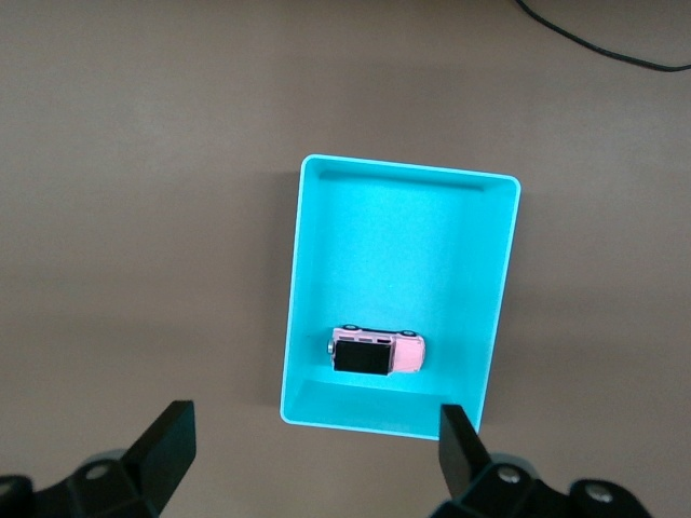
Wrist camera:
- What is the distance between the spot at pixel 127,230 and the spot at pixel 201,92, measured point to point?
(1) 90.9 centimeters (2) 34.9 centimeters (3) 56.4 centimeters (4) 21.6 centimeters
- (4)
- distance camera the spot at pixel 273,57
(1) 228.9 centimeters (2) 26.5 centimeters (3) 111.6 centimeters (4) 54.4 centimeters
- (4)
- Between the spot at pixel 273,57 and the spot at pixel 441,95, how far is it?
(1) 44.0 centimeters (2) 22.4 centimeters
- (2)
- Which one is deeper in the image, the spot at pixel 29,180 or the spot at pixel 475,391?
(1) the spot at pixel 475,391 (2) the spot at pixel 29,180
- (2)
- Estimate the distance from the camera to the spot at pixel 127,230.
(1) 107.8 centimeters (2) 199.6 centimeters (3) 58.3 centimeters
- (3)
